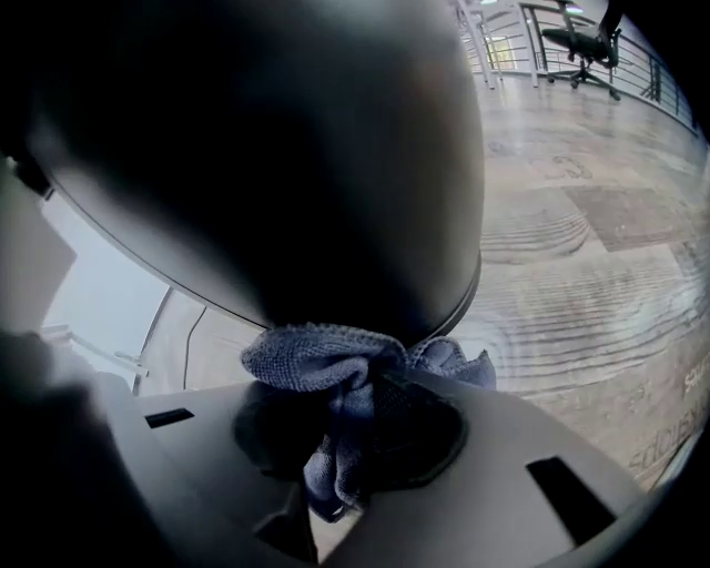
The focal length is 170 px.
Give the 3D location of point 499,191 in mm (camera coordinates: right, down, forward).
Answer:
(169, -104, 142)

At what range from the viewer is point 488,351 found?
89 mm

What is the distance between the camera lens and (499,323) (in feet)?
0.304

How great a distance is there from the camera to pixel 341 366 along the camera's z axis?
8.6 centimetres

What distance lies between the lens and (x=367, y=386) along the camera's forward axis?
91mm

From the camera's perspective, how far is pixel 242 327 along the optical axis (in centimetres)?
23.5

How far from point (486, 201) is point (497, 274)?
9.7 centimetres

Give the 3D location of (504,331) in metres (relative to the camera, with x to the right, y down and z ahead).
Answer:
(0.103, 0.034, 0.089)

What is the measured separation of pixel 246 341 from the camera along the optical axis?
214 mm

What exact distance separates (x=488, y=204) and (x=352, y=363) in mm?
202

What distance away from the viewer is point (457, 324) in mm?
108

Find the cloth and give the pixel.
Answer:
(317,356)

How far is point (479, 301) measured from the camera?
10.7 cm
